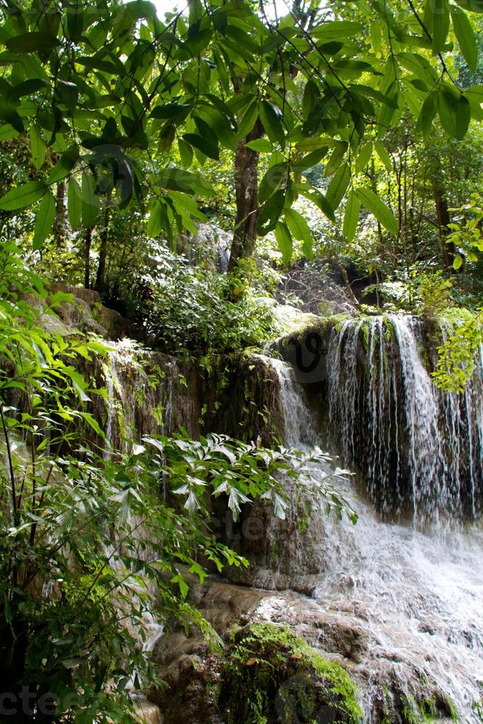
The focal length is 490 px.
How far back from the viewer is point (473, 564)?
227 inches

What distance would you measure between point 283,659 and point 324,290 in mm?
9159

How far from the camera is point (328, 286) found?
12.0 meters

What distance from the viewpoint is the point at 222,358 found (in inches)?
264

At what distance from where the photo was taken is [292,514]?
18.7 feet

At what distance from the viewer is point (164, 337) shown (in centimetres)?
681

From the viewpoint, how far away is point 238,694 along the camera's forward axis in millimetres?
3527

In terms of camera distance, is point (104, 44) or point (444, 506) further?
point (444, 506)

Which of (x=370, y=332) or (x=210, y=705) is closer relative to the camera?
(x=210, y=705)

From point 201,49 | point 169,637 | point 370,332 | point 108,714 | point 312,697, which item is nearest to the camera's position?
point 201,49

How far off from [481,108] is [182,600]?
2037 millimetres

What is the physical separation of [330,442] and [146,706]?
430 centimetres

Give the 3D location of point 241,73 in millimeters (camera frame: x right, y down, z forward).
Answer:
(1, -818, 1379)

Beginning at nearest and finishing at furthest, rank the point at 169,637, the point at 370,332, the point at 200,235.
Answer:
the point at 169,637 < the point at 370,332 < the point at 200,235

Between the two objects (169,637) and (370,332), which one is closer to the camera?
(169,637)

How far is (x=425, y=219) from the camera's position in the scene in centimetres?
1110

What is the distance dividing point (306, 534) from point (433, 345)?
11.2 feet

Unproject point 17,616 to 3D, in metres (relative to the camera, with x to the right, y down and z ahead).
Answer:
(-0.83, 0.94, 1.80)

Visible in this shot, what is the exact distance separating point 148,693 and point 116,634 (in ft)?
8.14

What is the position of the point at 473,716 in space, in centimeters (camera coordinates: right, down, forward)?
(167, 255, 349)

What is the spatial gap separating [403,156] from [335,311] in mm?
3383

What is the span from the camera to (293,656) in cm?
366

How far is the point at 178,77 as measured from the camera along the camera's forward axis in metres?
1.22
